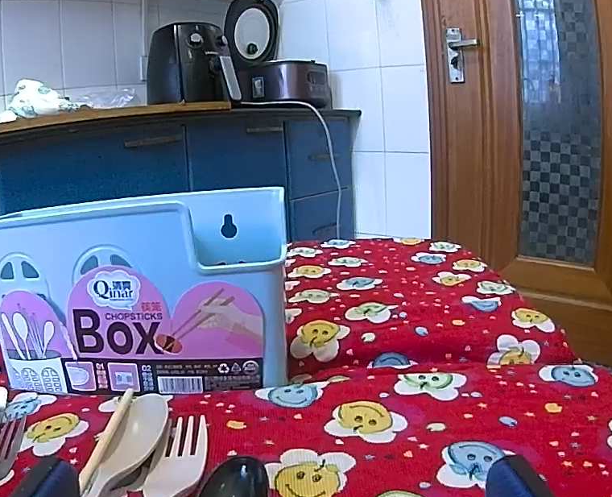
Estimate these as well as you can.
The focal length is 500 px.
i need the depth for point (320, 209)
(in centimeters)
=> Its depth is about 157.5 centimeters.
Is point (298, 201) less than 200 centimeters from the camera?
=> Yes.
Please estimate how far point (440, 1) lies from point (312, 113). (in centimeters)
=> About 57.0 centimeters apart.
